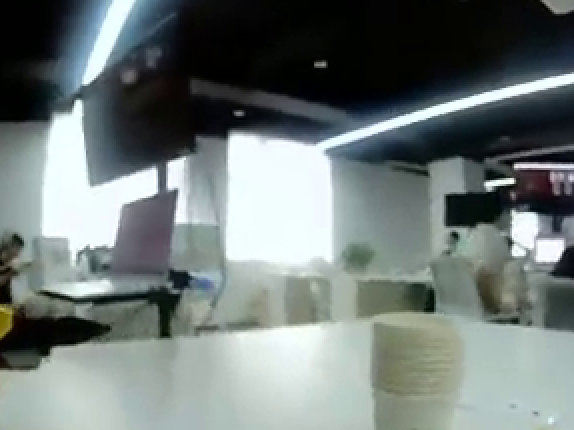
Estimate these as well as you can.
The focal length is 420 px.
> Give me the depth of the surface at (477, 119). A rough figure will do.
5.3 metres
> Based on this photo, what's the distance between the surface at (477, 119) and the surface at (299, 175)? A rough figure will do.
2.7 metres
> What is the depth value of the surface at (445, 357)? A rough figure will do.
0.3 metres
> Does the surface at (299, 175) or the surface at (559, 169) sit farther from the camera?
The surface at (299, 175)
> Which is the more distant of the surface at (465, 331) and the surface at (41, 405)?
The surface at (465, 331)
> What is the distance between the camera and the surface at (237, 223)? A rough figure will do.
5.7 metres
